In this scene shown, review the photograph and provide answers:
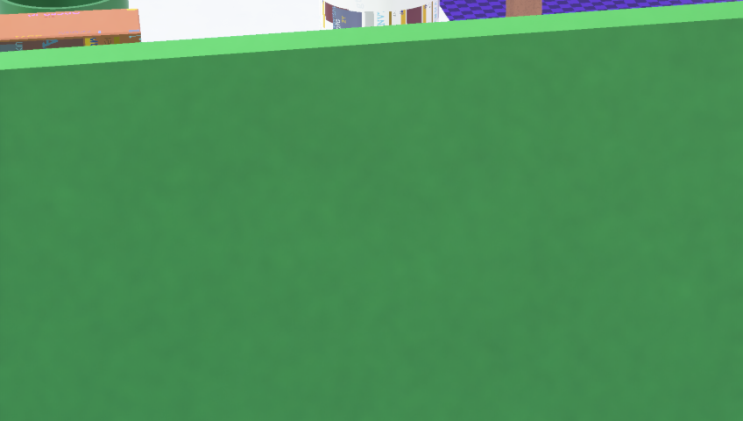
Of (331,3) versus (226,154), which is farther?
(331,3)

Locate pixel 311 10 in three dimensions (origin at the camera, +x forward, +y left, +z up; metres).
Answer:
(1.843, 0.046, 0.153)

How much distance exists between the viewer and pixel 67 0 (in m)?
1.618

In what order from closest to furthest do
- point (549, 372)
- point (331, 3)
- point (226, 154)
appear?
point (226, 154) → point (549, 372) → point (331, 3)

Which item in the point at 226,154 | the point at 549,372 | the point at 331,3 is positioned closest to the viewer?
the point at 226,154

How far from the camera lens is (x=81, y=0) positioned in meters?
1.617

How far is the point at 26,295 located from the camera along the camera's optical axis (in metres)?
0.936

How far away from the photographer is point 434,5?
1.506 meters

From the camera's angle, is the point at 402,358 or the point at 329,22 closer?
the point at 402,358

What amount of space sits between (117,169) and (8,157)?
0.042 m

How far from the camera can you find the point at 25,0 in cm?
160.6

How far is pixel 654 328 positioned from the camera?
99.4 cm

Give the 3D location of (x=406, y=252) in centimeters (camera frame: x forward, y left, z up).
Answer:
(95.9, -1.4, -1.7)

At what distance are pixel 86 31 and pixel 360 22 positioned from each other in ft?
0.973

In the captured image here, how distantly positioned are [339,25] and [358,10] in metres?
0.019

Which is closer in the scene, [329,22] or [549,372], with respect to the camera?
[549,372]

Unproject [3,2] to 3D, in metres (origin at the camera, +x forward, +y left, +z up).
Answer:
(1.548, 0.238, 0.134)

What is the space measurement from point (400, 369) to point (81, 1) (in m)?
0.702

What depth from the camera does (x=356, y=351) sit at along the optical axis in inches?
38.29

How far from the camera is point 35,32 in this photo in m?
1.227

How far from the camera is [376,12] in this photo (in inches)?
58.46

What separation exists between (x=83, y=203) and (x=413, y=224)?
0.431 ft

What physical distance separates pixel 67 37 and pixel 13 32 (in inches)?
1.11
